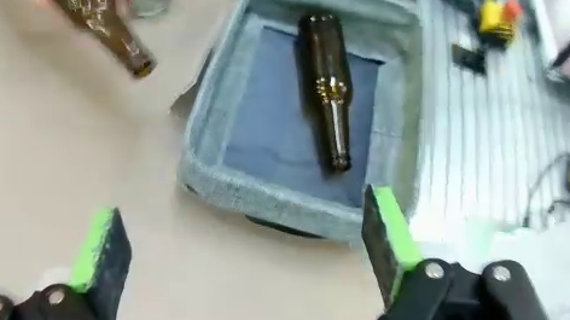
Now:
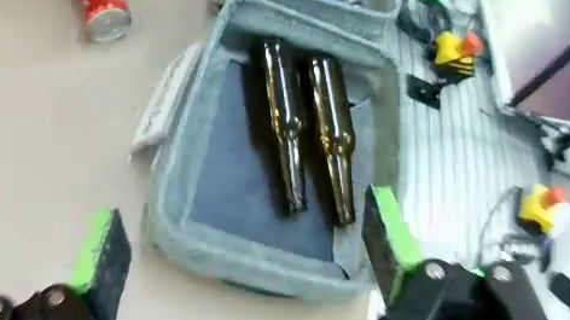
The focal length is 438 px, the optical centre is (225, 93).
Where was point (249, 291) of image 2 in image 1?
[278, 232]
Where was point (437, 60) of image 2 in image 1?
[480, 29]
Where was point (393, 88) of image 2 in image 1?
[418, 42]
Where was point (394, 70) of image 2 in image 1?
[418, 24]
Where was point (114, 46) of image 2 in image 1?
[156, 20]
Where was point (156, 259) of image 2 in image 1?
[191, 199]
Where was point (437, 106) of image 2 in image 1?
[483, 74]
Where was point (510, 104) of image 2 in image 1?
[552, 67]
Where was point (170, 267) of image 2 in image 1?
[204, 208]
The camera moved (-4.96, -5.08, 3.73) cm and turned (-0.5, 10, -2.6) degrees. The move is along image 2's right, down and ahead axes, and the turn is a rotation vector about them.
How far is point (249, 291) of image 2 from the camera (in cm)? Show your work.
In image 1: (278, 232)
Lens distortion: too large to triangulate
Depth ≈ 38.2 cm
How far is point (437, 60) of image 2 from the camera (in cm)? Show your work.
In image 1: (480, 29)
Lens distortion: too large to triangulate
Depth ≈ 81.7 cm
